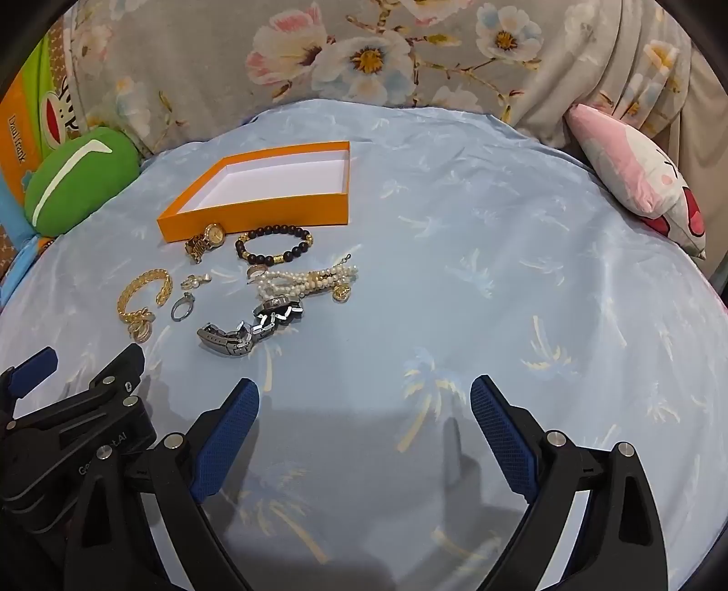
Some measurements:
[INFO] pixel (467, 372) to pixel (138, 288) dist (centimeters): 28.0
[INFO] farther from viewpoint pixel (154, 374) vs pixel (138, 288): pixel (138, 288)
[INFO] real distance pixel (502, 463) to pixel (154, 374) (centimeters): 19.8
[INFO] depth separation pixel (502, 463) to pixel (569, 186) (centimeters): 30.5
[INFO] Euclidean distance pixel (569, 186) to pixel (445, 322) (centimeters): 44.9
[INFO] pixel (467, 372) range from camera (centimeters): 14.8
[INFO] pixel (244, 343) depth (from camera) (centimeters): 15.4
